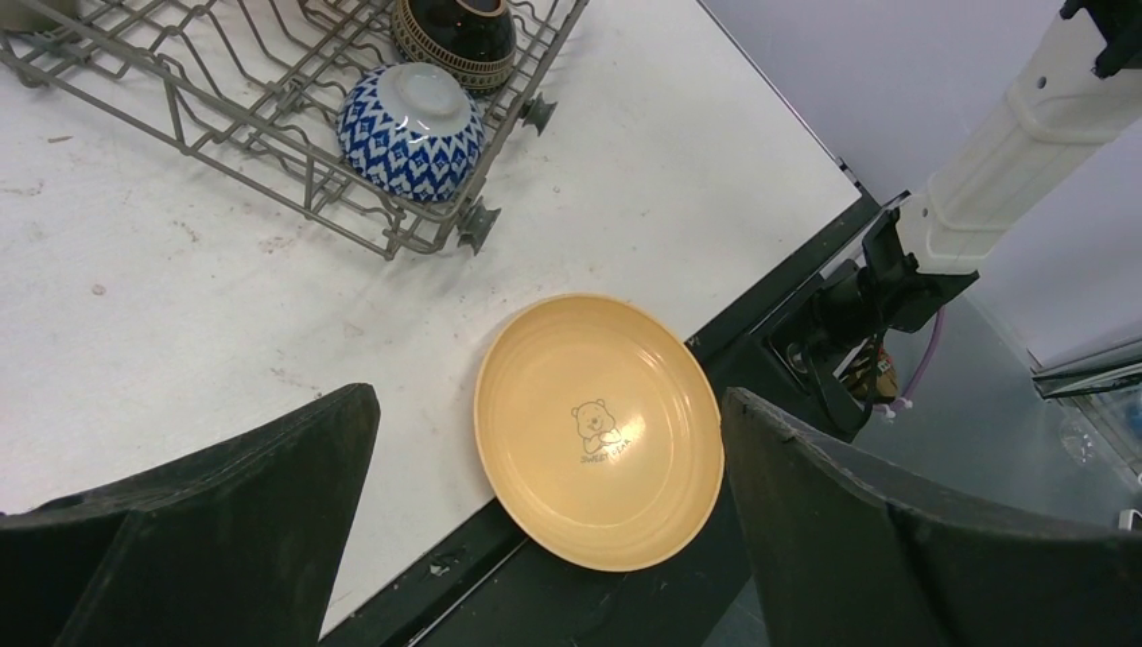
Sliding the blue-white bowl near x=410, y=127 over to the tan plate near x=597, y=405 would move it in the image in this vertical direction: down.
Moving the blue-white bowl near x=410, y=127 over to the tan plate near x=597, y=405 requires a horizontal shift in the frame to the right.
